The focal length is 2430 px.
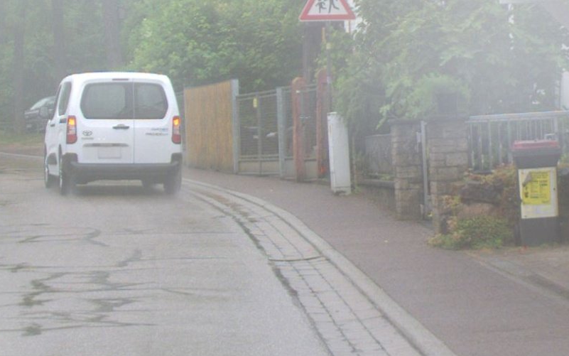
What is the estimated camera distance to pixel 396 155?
3027 centimetres

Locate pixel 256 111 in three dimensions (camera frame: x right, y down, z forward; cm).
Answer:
(-51, -117, 4322)

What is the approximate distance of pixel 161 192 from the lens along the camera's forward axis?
3497cm

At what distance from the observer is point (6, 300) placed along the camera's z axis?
1790cm

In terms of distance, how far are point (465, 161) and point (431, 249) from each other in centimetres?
98

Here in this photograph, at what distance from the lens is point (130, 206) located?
30713 millimetres

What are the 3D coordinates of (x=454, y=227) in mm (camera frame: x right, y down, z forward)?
(1605, 460, 22932)

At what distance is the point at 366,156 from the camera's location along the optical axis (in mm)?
32403

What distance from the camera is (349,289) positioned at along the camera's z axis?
61.2 ft

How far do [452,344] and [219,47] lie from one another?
37235 millimetres

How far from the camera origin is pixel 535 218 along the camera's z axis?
2196cm

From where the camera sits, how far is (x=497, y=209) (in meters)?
22.0

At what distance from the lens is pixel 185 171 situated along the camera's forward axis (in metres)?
34.9

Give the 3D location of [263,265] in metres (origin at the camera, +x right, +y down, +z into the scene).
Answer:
(-0.17, 0.74, 20.89)
